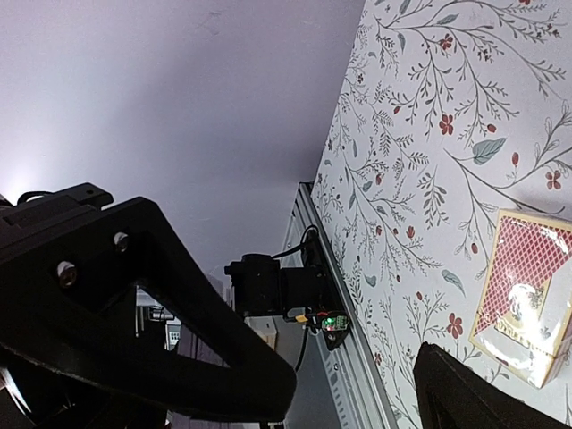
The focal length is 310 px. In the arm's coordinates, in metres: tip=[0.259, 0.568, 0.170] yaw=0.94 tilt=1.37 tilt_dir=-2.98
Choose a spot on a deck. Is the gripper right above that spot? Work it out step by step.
Deck: pixel (527, 294)
Going straight down, the gripper lands at: (524, 322)
Error right in the picture ≈ 0.005 m
Error up in the picture ≈ 0.016 m
Picture right, in the arm's axes = (cos(yaw), sin(yaw)) = (cos(0.94), sin(0.94)) = (0.590, 0.808)
Picture up, in the arm's axes = (-sin(yaw), cos(yaw)) = (-0.808, 0.590)
Move = error right × picture right + error up × picture up = 0.005 × (0.590, 0.808) + 0.016 × (-0.808, 0.590) = (-0.010, 0.013) m
New position = tip + move = (0.259, 0.568) + (-0.010, 0.013) = (0.249, 0.581) m
Distance to move = √((-0.010)² + 0.013²) = 0.016 m
Lined up (within 0.02 m)? 0.016 < 0.02, so yes
